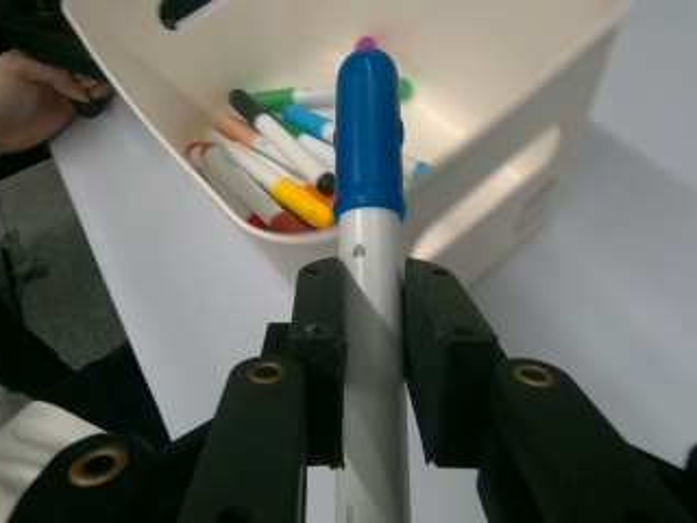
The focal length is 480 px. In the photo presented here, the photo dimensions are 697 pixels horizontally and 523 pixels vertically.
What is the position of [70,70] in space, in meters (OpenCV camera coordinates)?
(-0.220, -0.151, 0.362)

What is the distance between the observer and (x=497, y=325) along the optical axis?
10.78 inches

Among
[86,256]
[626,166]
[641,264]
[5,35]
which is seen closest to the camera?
[641,264]

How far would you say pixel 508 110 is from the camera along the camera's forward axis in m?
0.157

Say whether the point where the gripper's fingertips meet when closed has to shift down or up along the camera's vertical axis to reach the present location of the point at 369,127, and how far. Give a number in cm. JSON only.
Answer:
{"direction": "up", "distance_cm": 3.9}

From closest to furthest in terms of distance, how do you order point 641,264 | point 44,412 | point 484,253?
point 484,253 → point 641,264 → point 44,412

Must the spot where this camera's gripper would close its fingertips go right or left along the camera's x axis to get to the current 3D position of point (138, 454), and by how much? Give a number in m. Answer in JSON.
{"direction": "left", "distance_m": 0.028}

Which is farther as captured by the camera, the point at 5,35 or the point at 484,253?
the point at 5,35

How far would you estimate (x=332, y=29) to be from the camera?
0.379m

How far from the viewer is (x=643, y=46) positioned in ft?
1.130

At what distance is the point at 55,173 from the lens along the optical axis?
1.471 metres

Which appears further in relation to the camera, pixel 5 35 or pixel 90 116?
pixel 90 116

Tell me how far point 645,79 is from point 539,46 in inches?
5.27

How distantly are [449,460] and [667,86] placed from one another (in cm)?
35.0

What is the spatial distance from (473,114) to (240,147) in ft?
0.548

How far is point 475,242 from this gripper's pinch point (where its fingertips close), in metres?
0.129

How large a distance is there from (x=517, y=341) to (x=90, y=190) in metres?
0.355

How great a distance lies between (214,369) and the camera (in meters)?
0.295

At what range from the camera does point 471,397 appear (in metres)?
0.073

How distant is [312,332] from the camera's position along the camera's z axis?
75 millimetres

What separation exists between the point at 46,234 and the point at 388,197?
1.534 m

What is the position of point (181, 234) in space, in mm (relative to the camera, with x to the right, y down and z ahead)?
(-126, -21, 351)

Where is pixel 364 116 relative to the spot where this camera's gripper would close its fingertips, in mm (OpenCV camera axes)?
(1, -42, 2)

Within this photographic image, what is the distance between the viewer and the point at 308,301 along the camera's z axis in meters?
0.083

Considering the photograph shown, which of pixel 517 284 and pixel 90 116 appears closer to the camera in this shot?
pixel 517 284

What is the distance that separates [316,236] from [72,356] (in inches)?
47.75

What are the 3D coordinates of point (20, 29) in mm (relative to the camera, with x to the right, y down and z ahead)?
(-242, -171, 335)
